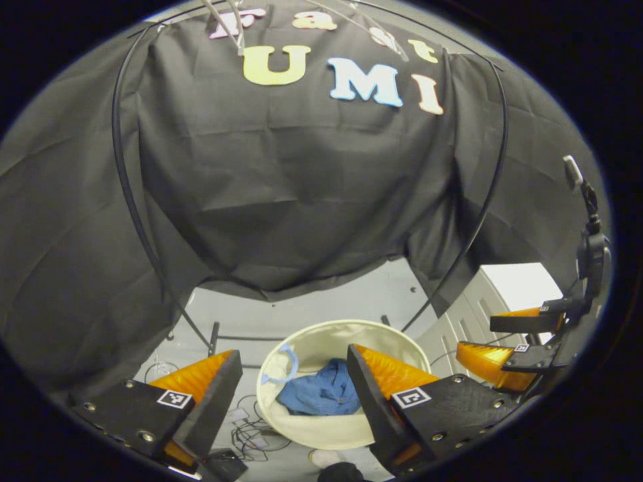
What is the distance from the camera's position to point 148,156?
620 millimetres

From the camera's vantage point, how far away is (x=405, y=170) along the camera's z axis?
36.75 inches

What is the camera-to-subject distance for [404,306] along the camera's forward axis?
3.593 feet

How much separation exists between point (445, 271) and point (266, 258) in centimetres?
105.5

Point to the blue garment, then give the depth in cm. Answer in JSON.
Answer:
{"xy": [324, 395], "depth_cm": 55.3}

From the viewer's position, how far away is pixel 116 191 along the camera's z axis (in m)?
0.492

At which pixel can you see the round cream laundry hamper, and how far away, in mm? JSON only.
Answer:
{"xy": [333, 328], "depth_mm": 561}

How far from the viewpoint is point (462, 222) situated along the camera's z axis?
3.432 ft

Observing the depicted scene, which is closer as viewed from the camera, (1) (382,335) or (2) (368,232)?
(1) (382,335)

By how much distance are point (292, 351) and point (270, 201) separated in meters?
0.655

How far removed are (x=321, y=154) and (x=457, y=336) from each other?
37.67 inches

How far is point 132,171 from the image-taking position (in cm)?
58.6

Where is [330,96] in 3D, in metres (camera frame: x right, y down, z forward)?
(0.063, -0.673, 0.690)

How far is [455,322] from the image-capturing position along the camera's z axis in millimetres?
628

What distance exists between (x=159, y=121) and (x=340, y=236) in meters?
1.045

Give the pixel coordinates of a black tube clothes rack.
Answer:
[122, 170]

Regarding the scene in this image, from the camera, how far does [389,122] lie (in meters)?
0.799

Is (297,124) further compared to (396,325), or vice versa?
(396,325)

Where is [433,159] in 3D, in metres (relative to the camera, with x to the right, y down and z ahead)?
(0.611, -0.485, 0.960)
